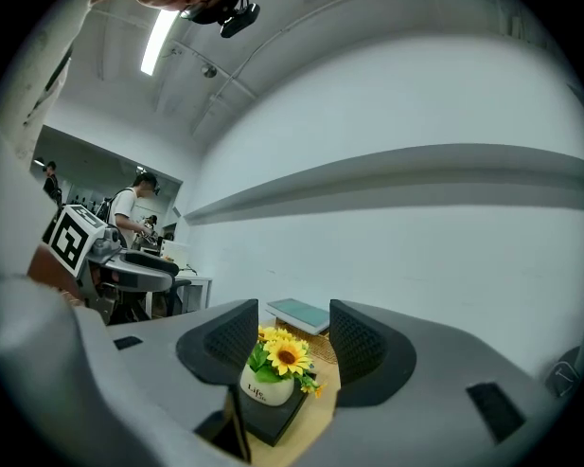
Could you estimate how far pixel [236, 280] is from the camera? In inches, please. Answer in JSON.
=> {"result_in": 40.9}
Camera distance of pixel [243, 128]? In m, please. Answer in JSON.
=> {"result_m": 1.398}
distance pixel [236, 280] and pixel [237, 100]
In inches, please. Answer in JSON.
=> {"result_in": 96.4}
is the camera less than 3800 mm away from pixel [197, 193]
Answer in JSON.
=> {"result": true}
